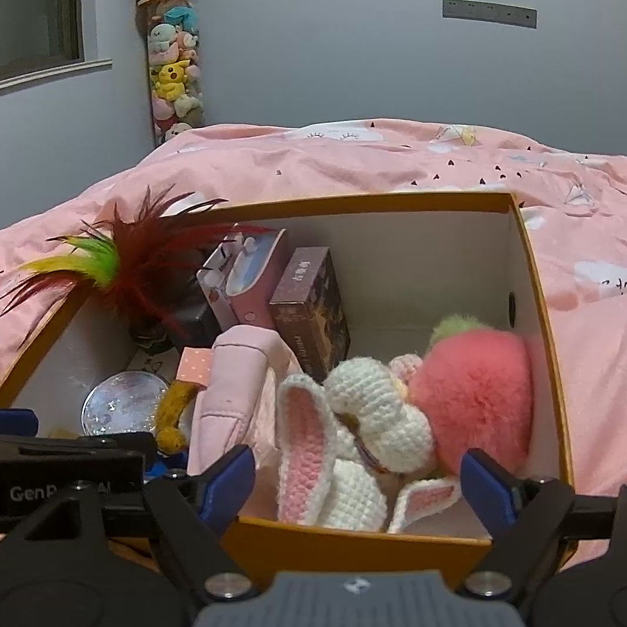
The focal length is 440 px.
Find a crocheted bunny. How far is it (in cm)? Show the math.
Pixel: (358, 449)
Endpoints: (280, 446), (434, 444)
Span in the image = √((434 - 280)² + (446 - 444)²) = 154 px
Physical span ≈ 7.6 cm
Depth = focal length · physical span / span in the image = 440 · 7.6 / 154 = 21.7 cm
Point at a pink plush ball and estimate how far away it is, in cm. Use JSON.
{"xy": [473, 390], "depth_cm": 20.7}
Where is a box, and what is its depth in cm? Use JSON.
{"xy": [306, 305], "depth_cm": 26.2}
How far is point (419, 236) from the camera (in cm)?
29.7
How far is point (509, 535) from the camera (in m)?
0.072
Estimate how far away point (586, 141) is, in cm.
174.5
